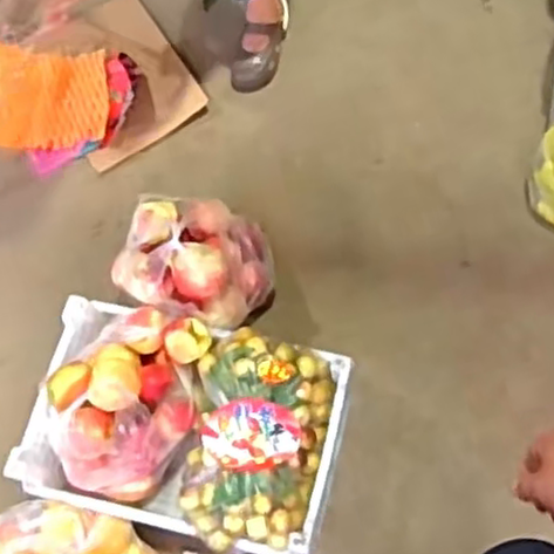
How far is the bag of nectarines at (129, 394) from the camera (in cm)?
134.0
